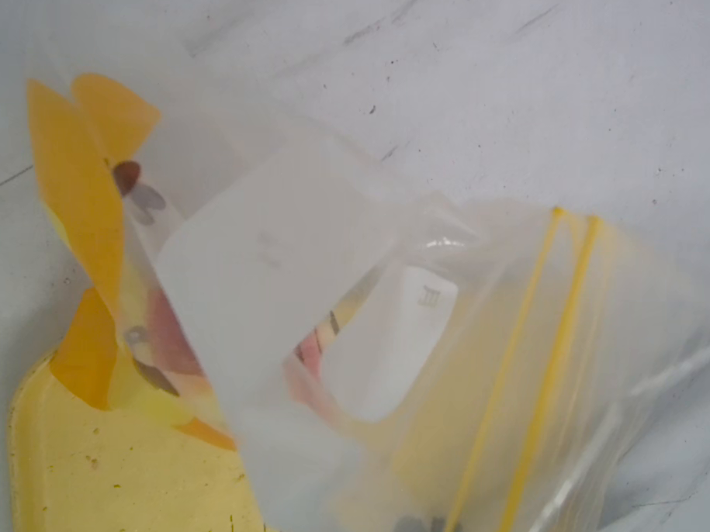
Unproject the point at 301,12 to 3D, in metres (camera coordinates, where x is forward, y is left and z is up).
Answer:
(0.226, 0.021, 0.103)

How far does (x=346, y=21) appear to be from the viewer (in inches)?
9.23

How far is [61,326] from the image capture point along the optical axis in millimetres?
215

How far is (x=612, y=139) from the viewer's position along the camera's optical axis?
321 mm

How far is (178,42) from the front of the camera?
210 millimetres

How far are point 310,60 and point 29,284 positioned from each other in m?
0.137

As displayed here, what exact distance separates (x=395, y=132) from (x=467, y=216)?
0.208 feet

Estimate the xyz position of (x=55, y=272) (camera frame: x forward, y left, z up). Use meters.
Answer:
(0.211, 0.110, -0.002)

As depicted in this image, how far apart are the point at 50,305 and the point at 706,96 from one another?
419 millimetres

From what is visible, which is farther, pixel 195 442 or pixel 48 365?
pixel 195 442

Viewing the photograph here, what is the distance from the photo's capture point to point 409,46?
249 millimetres

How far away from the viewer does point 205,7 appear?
0.692ft

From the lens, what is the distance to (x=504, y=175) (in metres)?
0.290

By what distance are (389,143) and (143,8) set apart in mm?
114

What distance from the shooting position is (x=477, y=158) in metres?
0.280

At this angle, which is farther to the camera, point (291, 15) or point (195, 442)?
point (195, 442)

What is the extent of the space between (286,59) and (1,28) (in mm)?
97

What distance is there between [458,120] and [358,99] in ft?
0.195

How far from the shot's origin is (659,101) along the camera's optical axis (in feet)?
1.094

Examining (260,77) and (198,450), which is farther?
(198,450)

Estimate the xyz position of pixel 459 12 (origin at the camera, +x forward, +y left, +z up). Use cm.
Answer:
(25.7, -5.5, 12.1)
